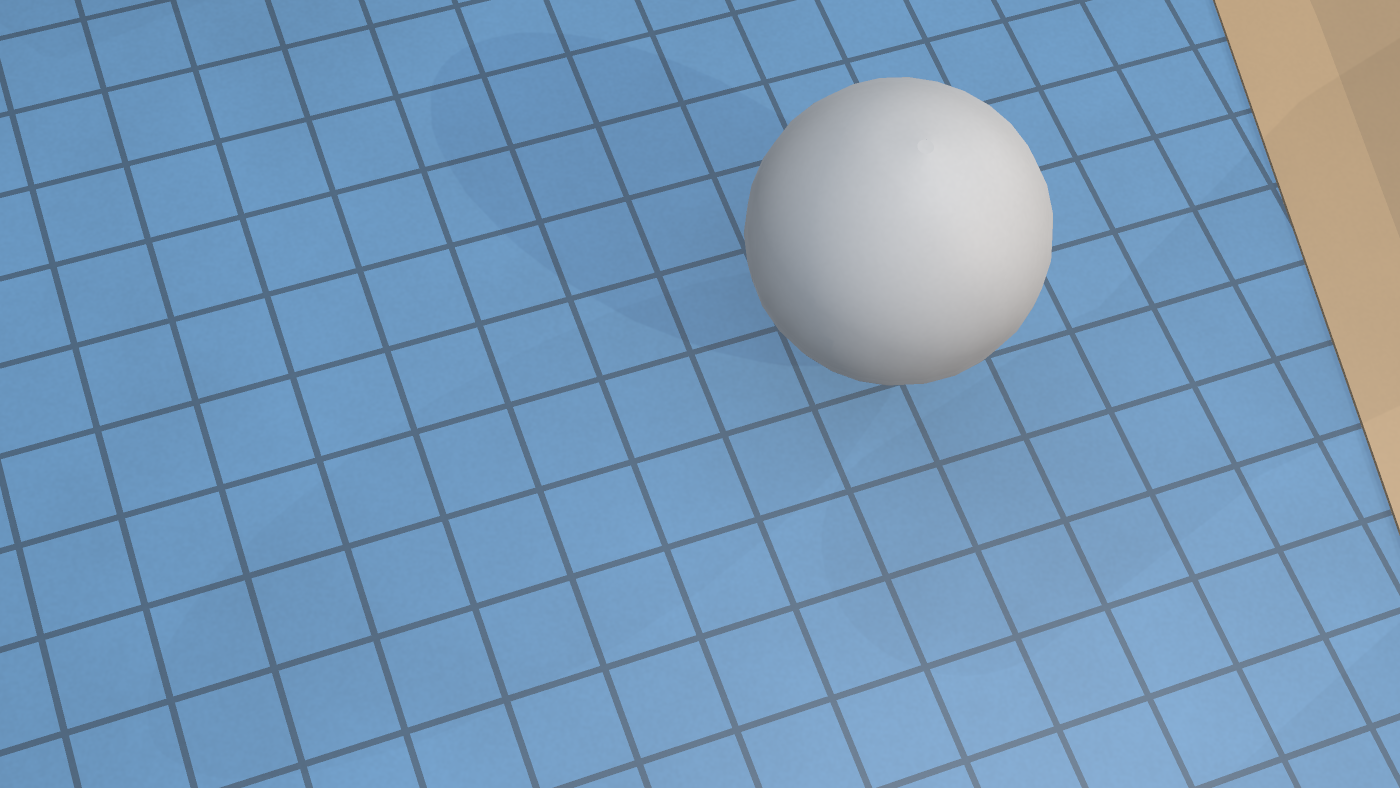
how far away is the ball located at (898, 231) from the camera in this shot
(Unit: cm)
28.6 cm
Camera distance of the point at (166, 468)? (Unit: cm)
30.6 cm
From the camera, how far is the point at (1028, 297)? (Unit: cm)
29.9 cm
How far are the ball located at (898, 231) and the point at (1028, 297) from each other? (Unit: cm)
2.5 cm
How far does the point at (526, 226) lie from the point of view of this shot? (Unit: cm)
33.0 cm
